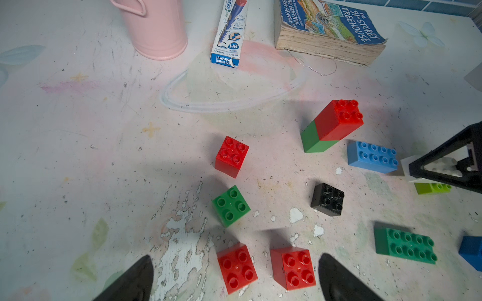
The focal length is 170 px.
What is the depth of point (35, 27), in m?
0.278
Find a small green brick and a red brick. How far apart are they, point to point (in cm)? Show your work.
Small green brick: pixel (231, 207), depth ≈ 18.5 cm
Red brick: pixel (238, 272), depth ≈ 16.8 cm
Gap across the image ≈ 5.6 cm
Depth gap = 18.5 - 16.8 = 1.7 cm
Distance = sqrt(gap across the image^2 + depth gap^2) = sqrt(5.6^2 + 1.7^2) = 5.9 cm
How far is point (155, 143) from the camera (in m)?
0.239
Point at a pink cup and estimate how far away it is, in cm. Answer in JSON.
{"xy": [153, 18], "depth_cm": 23.1}
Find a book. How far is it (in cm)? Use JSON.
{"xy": [322, 28], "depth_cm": 31.4}
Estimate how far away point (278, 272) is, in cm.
19.0
